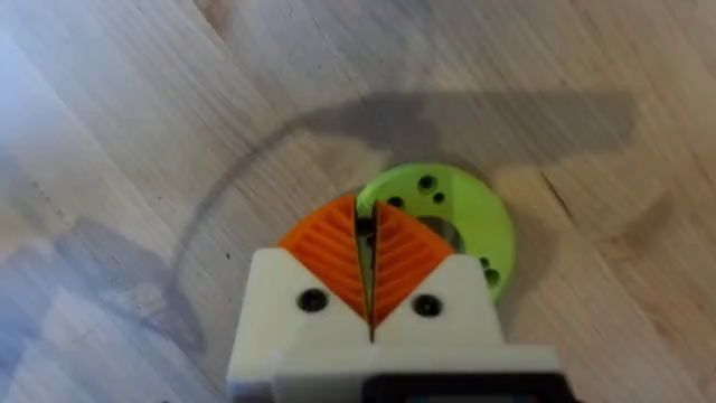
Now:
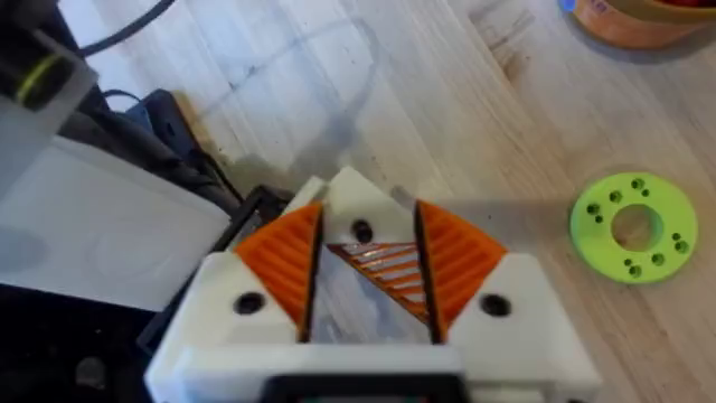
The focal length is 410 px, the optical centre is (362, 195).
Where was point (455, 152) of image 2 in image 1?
[158, 161]
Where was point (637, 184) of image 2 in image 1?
[429, 182]
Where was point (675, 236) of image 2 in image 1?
[483, 261]
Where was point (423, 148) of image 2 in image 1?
[107, 159]
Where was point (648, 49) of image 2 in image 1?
out of view
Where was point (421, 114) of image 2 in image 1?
[91, 103]
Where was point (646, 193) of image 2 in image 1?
[439, 198]
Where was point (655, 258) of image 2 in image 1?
hidden
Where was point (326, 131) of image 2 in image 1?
out of view
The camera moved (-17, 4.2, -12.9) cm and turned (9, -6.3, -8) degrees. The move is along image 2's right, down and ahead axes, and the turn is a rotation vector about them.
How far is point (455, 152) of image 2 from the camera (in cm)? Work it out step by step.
Match in image 1: (158, 161)
Lens distortion: small
With the camera's turn undone = (158, 161) rotated by (-9, 6.3, 8) degrees = (214, 202)
Parallax in x = 214 - 455 = -241 px
Pixels from centre = 214 - 362 = -148 px
Depth = (focal length × move right - pixels from centre × move ahead) / parallax = (410 × (-17) - (-148) × (-12.9)) / (-241) = (-6970 - 1909.2) / (-241) = -8879.2 / (-241) = 36.8 cm
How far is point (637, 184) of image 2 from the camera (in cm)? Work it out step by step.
Match in image 1: (429, 182)
Lens distortion: small
With the camera's turn undone = (429, 182) rotated by (-9, 6.3, 8) degrees = (474, 260)
Parallax in x = 474 - 637 = -163 px
Pixels from centre = 474 - 362 = 112 px
Depth = (focal length × move right - pixels from centre × move ahead) / parallax = (410 × (-17) - 112 × (-12.9)) / (-163) = (-6970 - (-1444.8)) / (-163) = -5525.2 / (-163) = 33.9 cm
